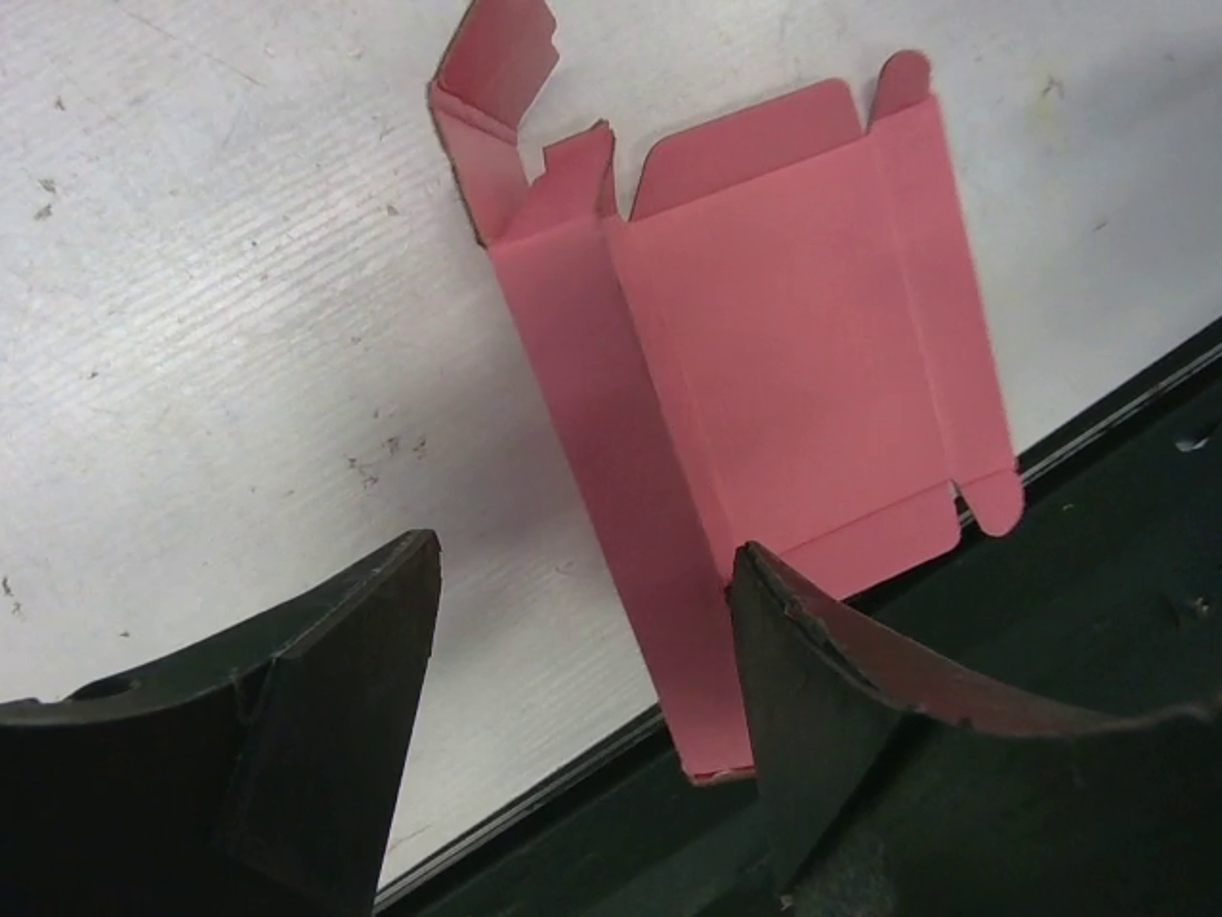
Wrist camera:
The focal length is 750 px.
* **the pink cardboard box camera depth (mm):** 235
